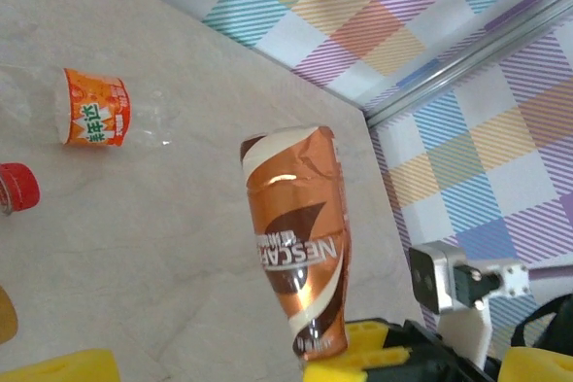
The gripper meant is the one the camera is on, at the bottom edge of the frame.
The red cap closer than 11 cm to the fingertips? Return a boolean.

false

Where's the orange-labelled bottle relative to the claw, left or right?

left

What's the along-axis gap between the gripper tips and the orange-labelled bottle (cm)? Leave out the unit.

22.1

